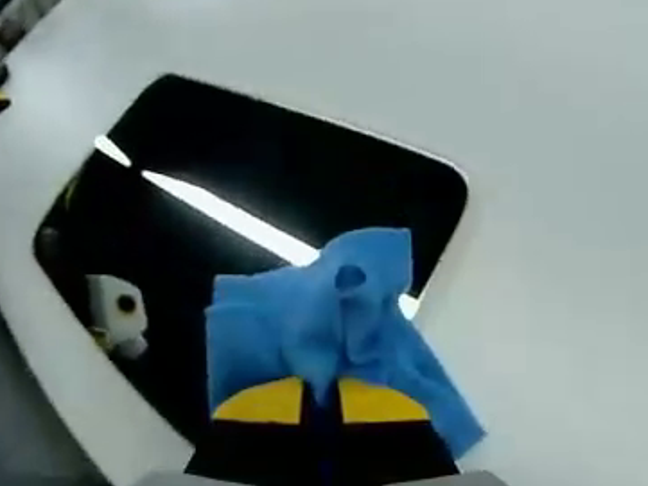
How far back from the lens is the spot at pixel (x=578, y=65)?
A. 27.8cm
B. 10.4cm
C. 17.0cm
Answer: C.
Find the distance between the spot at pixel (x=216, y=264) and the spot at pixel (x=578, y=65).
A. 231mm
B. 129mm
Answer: A.
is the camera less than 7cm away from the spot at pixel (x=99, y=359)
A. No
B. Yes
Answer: A.
